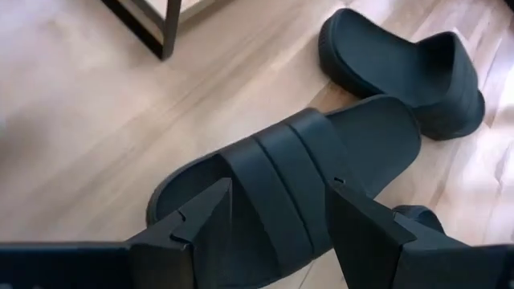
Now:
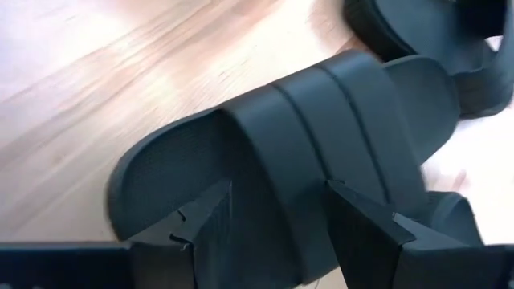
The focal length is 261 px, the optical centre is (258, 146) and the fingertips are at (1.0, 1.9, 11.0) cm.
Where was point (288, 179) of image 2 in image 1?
[266, 202]
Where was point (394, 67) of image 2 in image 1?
[358, 107]
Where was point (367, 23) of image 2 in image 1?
[337, 73]
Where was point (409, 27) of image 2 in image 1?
[375, 71]
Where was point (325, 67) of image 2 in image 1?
[288, 123]
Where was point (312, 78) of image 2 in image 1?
[280, 131]
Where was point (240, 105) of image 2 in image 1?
[230, 151]
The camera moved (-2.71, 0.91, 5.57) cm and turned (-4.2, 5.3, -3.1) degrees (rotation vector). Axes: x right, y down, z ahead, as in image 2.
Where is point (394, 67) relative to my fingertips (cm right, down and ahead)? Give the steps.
Match in image 1: (358, 107)
Lens distortion: small
Corrected for the turn = (358, 107) rotated by (4.2, -5.3, 3.1) degrees = (335, 93)
Disparity in x = 335 - 394 = -59 px
Pixels from centre = 335 - 258 = 77 px
Depth = (focal length × move right - pixels from centre × move ahead) / disparity = (261 × (-2.71) - 77 × 5.57) / (-59) = (-707.31 - 428.89) / (-59) = -1136.2 / (-59) = 19.3 cm
Right of the camera ≈ 10.2 cm
Down from the camera ≈ -6.0 cm
Offset = (right, down, depth) - fingertips = (10.2, -6.0, 19.3) - (1.0, 1.9, 11.0) = (9.2, -7.9, 8.3) cm
Would closing now pinch that exact spot? no
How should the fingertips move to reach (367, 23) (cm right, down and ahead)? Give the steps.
Match in image 1: (337, 73)
Lens distortion: small
Corrected for the turn = (337, 73) rotated by (4.2, -5.3, 3.1) degrees = (317, 58)
Disparity in x = 317 - 367 = -50 px
Pixels from centre = 317 - 258 = 59 px
Depth = (focal length × move right - pixels from centre × move ahead) / disparity = (261 × (-2.71) - 59 × 5.57) / (-50) = (-707.31 - 328.63) / (-50) = -1035.94 / (-50) = 20.7 cm
Right of the camera = (x - centre x) × depth / focal length = (367 - 258) × 20.7 / 261 = 8.6 cm
Down from the camera = (y - centre y) × depth / focal length = (23 - 146) × 20.7 / 261 = -9.8 cm
Offset = (right, down, depth) - fingertips = (8.6, -9.8, 20.7) - (1.0, 1.9, 11.0) = (7.6, -11.7, 9.7) cm
Would closing now pinch that exact spot? no
